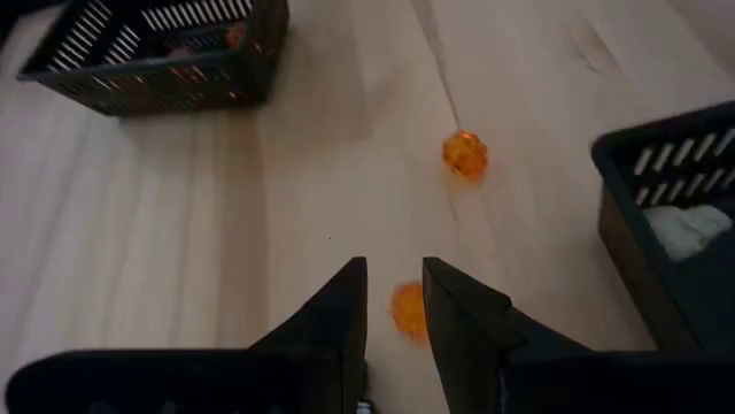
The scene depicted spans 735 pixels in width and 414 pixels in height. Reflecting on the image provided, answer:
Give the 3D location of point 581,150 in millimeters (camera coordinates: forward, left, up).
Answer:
(181, -104, 30)

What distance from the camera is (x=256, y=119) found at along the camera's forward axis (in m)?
0.240

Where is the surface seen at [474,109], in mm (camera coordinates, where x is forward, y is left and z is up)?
(206, -58, 56)

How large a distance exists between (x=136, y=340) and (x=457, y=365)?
17.6cm

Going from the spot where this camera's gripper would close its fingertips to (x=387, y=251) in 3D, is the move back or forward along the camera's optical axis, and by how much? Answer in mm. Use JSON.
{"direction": "forward", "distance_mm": 69}

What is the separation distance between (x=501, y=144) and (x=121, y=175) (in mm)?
238

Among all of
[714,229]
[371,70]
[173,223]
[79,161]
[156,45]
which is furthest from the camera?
[156,45]

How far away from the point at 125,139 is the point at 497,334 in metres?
0.284

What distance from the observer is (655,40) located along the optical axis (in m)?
0.202

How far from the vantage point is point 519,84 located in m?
0.208

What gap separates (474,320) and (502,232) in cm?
11.0

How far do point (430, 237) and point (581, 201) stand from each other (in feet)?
0.233

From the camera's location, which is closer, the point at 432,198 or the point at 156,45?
the point at 432,198

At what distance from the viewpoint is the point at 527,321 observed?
0.067 metres

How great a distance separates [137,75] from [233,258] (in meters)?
0.125

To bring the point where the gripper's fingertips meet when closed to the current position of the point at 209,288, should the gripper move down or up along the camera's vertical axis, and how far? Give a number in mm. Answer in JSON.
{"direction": "down", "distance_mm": 21}

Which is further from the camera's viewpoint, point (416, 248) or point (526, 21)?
point (526, 21)

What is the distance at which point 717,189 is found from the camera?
148mm

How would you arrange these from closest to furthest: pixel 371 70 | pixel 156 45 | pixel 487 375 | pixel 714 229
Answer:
1. pixel 487 375
2. pixel 714 229
3. pixel 371 70
4. pixel 156 45

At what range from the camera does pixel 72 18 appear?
255 millimetres

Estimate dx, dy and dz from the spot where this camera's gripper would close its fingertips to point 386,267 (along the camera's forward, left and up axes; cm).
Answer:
(6.6, 0.2, -0.8)

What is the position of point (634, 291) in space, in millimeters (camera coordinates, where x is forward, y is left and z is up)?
(141, -101, -31)

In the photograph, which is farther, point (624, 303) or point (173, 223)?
point (173, 223)

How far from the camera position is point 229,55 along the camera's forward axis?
0.201 metres

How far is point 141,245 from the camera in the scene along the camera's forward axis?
0.213 meters

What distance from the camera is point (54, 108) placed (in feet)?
0.971

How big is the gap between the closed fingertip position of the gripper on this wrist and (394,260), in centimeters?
6.7
